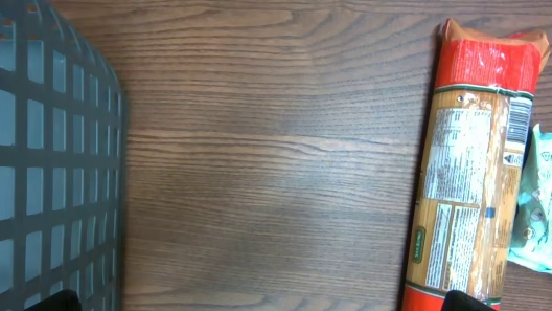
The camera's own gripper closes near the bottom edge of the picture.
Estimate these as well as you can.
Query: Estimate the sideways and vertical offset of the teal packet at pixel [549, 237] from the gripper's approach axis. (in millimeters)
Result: 257 mm right, 93 mm down
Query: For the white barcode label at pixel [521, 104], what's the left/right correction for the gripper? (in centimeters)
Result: 22.9 cm right
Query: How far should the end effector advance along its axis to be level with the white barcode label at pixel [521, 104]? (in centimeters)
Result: Approx. 22.0 cm
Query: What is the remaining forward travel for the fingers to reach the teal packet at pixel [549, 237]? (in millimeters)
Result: Approx. 174 mm
